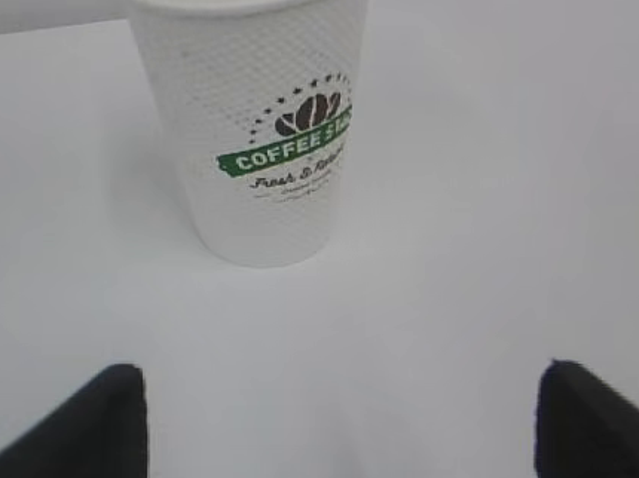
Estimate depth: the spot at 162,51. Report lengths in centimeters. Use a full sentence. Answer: The camera sees the spot at 162,51 at a depth of 21.2 centimeters.
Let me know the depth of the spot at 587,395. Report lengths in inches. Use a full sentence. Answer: Measured from the camera, the spot at 587,395 is 3.9 inches away.
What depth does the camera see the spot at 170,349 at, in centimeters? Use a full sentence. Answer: Along the camera's viewing axis, the spot at 170,349 is 26.2 centimeters out.
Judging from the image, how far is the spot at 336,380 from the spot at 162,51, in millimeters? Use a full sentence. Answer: Taking depth into account, the spot at 336,380 and the spot at 162,51 are 122 millimeters apart.
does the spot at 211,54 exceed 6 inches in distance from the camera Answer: yes
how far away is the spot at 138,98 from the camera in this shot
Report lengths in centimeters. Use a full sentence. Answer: Seen from the camera, the spot at 138,98 lies at a depth of 37.8 centimeters.
